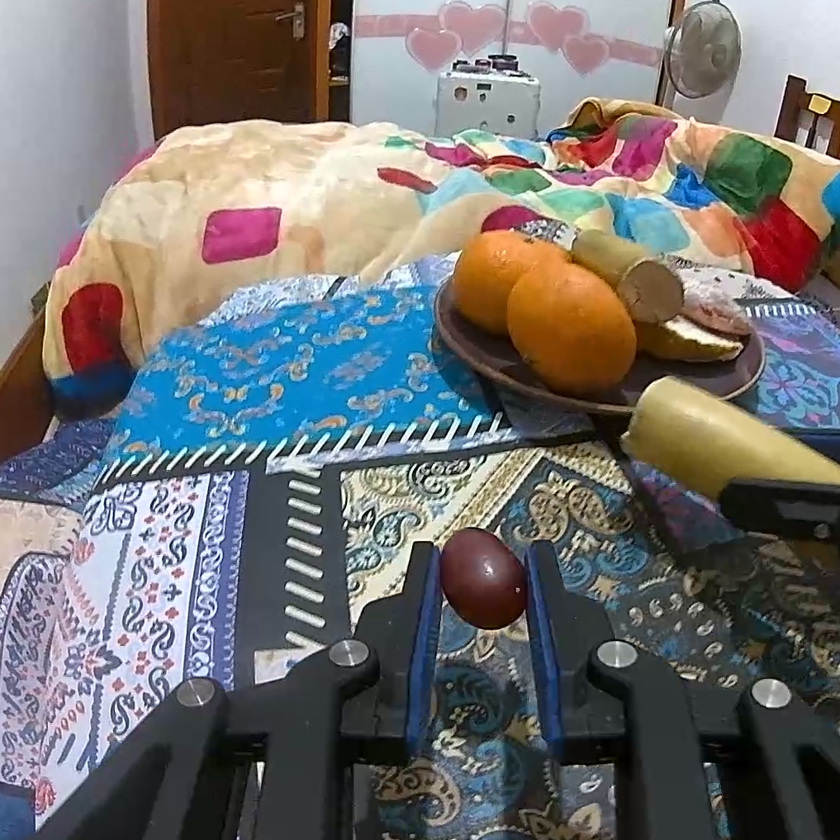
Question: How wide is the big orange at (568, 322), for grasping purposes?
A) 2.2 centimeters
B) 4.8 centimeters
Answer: B

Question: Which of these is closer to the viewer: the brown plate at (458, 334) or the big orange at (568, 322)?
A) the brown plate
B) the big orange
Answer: B

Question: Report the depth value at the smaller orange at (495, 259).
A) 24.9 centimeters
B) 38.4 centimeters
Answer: A

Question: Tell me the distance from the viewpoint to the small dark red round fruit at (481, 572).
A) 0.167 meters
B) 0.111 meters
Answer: B

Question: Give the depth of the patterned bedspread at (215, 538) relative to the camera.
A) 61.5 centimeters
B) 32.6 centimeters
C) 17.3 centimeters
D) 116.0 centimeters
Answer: C

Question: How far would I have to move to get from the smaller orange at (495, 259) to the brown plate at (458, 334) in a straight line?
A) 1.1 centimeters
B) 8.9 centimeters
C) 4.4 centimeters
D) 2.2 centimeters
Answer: C

